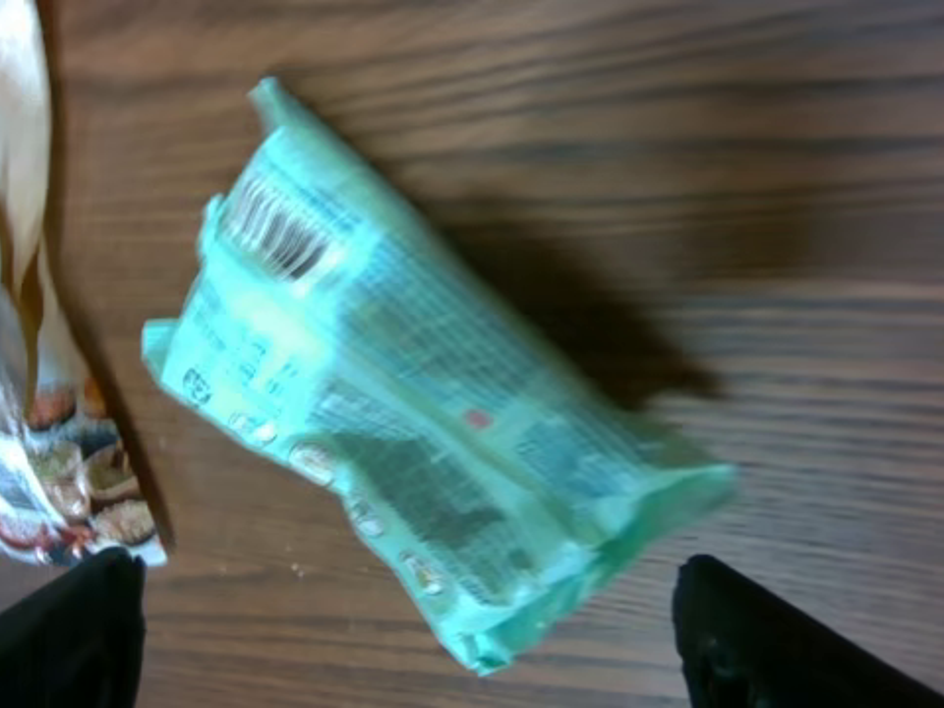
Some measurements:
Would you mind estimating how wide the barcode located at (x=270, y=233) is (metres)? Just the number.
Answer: 0.012
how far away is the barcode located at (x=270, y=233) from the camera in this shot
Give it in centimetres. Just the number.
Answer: 13.6
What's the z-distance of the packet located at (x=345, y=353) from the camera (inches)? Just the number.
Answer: 5.4
